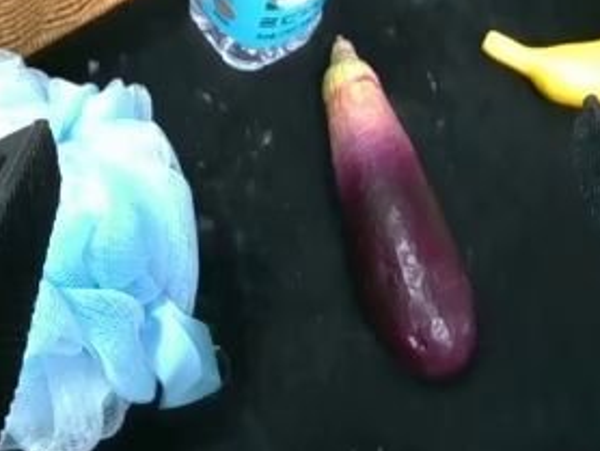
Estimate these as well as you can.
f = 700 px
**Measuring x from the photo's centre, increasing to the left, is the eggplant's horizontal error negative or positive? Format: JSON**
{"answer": "negative"}

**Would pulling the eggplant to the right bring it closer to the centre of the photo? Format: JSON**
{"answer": "no"}

